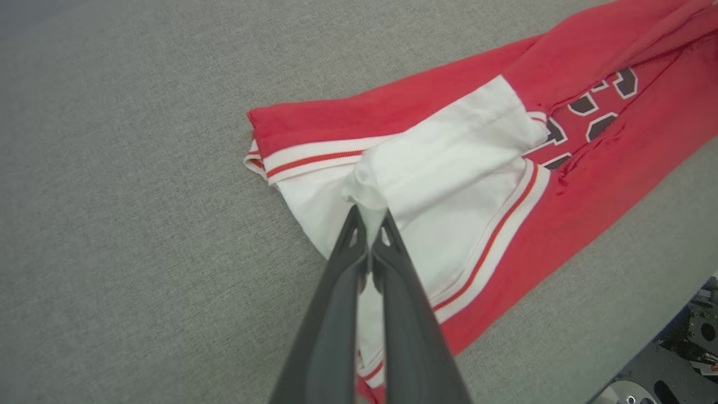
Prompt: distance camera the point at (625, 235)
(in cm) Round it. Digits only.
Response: 19

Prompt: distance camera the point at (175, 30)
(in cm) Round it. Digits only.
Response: 22

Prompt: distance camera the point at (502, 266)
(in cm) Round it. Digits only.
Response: 17

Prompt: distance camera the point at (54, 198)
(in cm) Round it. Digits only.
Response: 17

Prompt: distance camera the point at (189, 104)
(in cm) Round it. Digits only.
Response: 19

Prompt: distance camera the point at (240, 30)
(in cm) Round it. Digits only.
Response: 22

